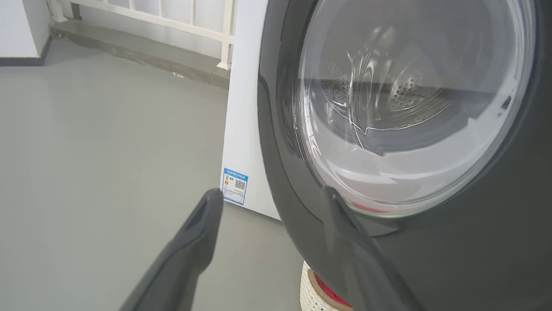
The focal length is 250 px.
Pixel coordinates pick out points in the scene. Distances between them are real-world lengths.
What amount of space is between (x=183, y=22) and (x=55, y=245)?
116.0cm

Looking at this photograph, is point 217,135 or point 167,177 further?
point 217,135

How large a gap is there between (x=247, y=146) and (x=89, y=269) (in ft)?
1.408

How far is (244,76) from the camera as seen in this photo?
503 millimetres

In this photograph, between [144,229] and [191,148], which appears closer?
[144,229]

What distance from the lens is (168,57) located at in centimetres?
129.6

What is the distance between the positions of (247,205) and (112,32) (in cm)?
147.1

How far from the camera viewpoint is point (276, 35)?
16.08 inches

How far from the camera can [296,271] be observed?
59.4 centimetres

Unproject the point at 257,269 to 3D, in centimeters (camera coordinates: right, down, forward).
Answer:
(-4.3, 27.0, 58.7)

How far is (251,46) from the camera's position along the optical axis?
470 millimetres

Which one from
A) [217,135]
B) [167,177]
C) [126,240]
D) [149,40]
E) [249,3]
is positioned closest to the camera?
[249,3]

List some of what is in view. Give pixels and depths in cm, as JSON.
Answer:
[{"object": "blue sticker", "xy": [234, 186], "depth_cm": 67.1}]

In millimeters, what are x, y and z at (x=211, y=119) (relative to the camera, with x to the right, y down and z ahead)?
(-282, -159, 1090)

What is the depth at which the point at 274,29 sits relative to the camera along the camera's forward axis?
41.1cm

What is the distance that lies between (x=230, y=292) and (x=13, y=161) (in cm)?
75.5

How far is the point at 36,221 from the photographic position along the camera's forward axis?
0.562m

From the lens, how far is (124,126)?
929 mm
